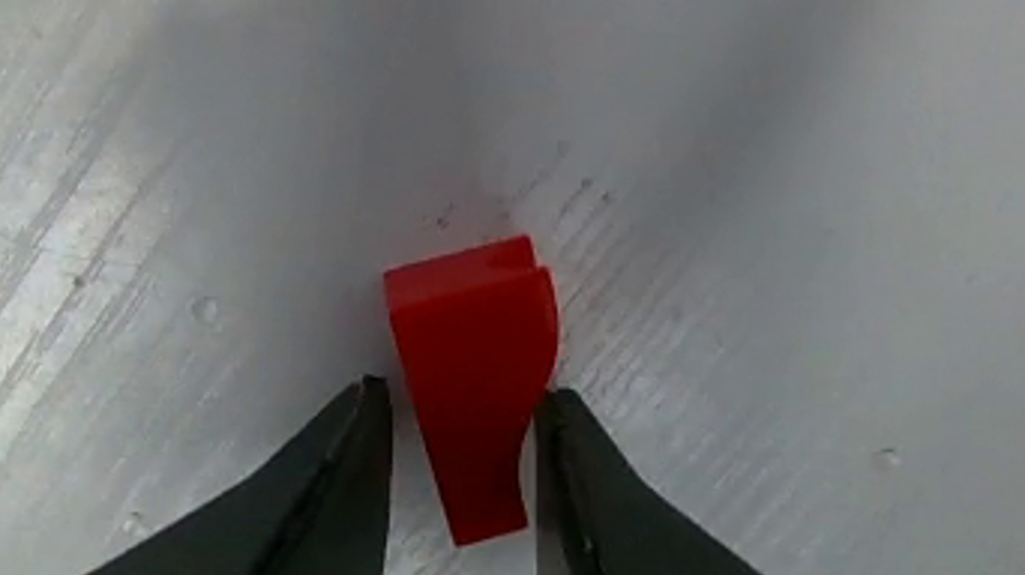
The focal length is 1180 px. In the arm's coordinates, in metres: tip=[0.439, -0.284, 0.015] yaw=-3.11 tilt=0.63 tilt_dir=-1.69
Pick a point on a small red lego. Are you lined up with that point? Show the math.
Small red lego: pixel (472, 366)
Where the gripper would land if it went straight down: (459, 407)
Error right in the image ≈ 0.001 m
Error up in the image ≈ 0.008 m
Image right, in the arm's axes = (cos(yaw), sin(yaw)) = (cos(-3.11), sin(-3.11)) = (-1.000, -0.032)
Image up, in the arm's axes = (-sin(yaw), cos(yaw)) = (0.032, -1.000)
Move = error right × image right + error up × image up = 0.001 × (-1.000, -0.032) + 0.008 × (0.032, -1.000) = (-0.001, -0.008) m
New position = tip + move = (0.439, -0.284) + (-0.001, -0.008) = (0.438, -0.292) m
Distance to move = √((-0.001)² + (-0.008)²) = 0.008 m
Lined up (within 0.02 m)? 0.008 < 0.02, so yes
